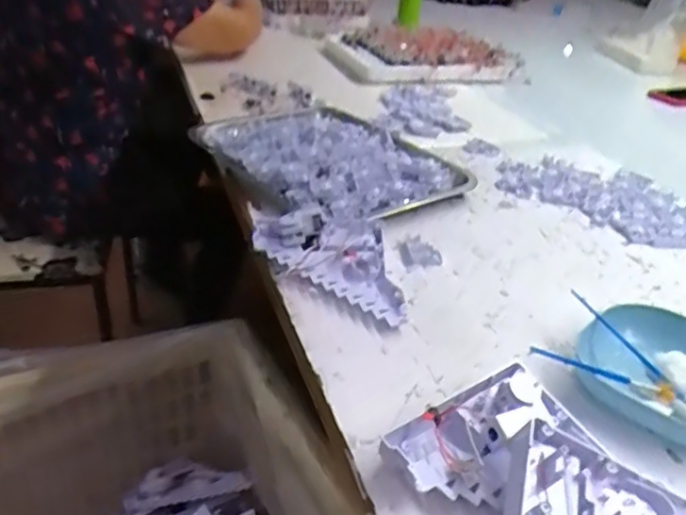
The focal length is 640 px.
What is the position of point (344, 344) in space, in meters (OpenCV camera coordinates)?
(0.001, 0.074, 0.539)

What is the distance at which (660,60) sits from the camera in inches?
60.06

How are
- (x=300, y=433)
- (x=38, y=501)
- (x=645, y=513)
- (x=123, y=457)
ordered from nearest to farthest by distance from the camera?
(x=645, y=513) → (x=300, y=433) → (x=38, y=501) → (x=123, y=457)

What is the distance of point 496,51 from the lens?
1.387m

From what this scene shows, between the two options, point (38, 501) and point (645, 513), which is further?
point (38, 501)

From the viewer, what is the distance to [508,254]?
2.318 feet

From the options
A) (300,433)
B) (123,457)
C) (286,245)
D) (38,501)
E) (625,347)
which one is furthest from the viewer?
(123,457)

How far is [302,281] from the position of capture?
604mm

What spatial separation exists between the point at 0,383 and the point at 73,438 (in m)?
0.134

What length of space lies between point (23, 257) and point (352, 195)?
777 millimetres

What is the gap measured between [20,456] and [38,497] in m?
0.097

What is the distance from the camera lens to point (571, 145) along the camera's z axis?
102.5 centimetres

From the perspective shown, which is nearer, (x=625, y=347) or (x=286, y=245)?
(x=625, y=347)

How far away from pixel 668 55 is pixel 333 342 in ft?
4.507

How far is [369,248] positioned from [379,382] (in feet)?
0.608

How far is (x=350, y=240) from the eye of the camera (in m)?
0.652

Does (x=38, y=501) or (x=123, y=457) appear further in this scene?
(x=123, y=457)

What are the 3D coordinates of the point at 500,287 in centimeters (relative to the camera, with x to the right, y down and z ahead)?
(15.9, 3.0, 64.4)

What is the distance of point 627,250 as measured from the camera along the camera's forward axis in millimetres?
727

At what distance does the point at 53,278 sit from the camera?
118.9 centimetres

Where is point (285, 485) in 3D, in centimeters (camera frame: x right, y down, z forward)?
(-8.6, 33.9, 95.2)

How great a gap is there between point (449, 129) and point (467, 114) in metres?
0.089

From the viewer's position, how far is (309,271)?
2.003 feet
